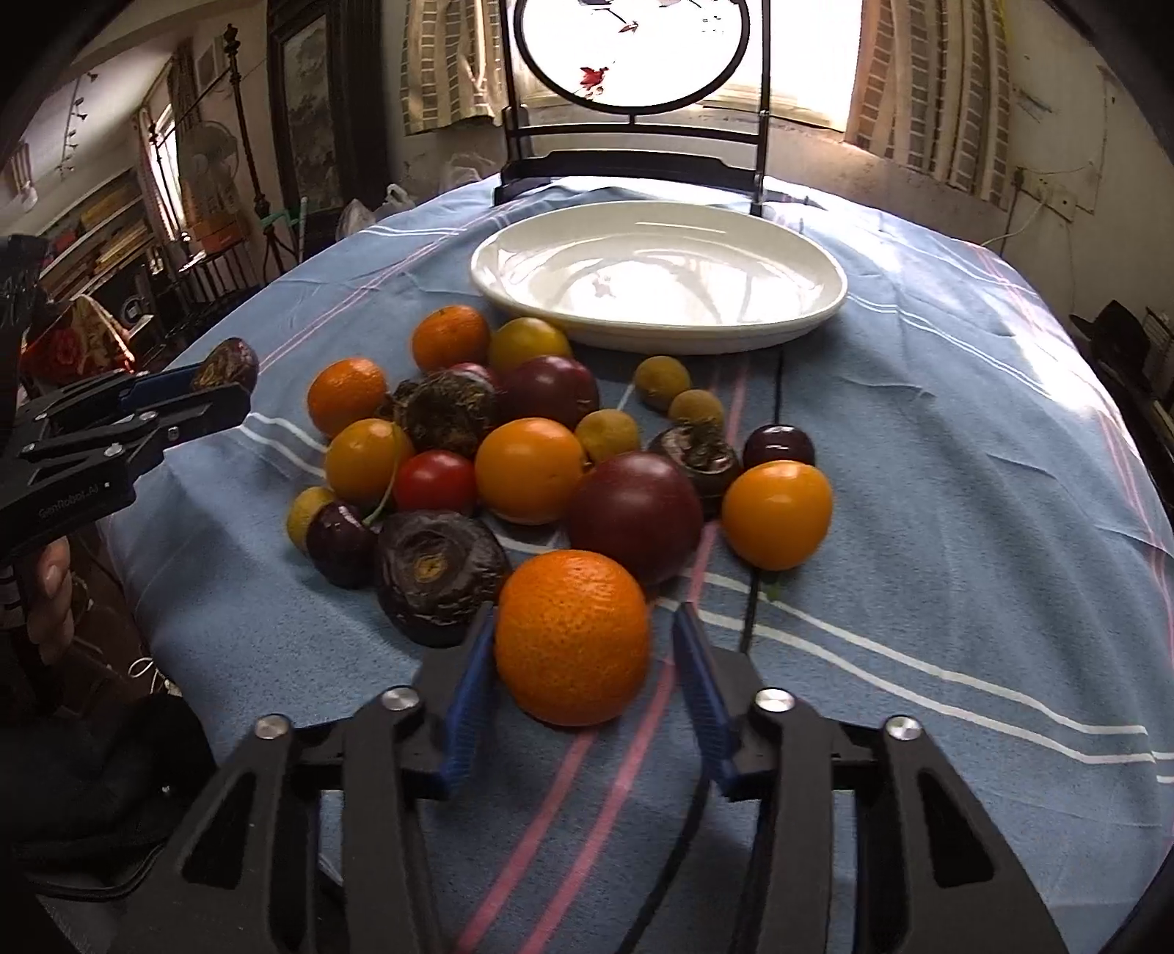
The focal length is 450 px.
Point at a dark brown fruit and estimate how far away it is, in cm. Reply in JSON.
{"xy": [633, 511], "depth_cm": 12.6}
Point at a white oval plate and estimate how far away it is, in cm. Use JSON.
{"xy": [629, 276], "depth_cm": 29.7}
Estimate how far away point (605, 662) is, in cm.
9.5
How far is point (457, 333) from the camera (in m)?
0.214
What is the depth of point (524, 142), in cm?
50.4
